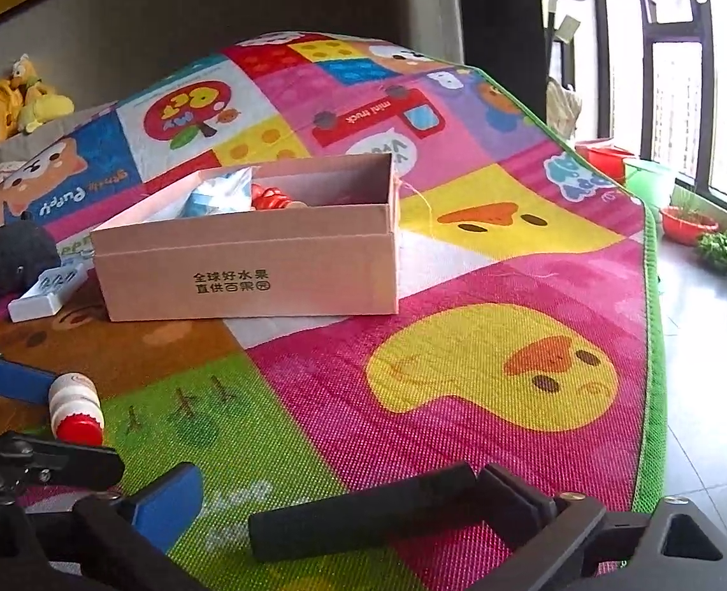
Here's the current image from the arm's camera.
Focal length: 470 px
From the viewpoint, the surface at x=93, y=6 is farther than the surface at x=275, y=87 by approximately 59.1 cm.
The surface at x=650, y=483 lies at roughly 15.0 cm from the camera.
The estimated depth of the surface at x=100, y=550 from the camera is 6.2 cm.
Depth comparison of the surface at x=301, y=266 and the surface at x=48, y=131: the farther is the surface at x=48, y=131.
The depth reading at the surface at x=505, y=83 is 106.5 cm.
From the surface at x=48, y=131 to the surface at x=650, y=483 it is 162.4 cm.
